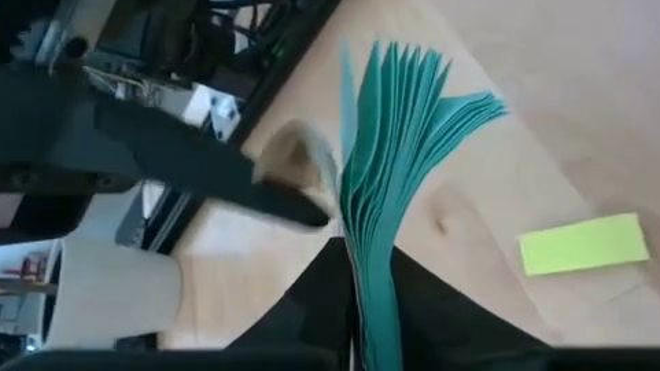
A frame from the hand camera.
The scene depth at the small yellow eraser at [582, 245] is 19.6 cm.
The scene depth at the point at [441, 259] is 25.8 cm.
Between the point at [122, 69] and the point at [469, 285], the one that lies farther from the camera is the point at [122, 69].
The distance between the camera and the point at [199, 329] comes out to 49.9 cm.
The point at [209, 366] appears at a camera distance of 3.5 cm.
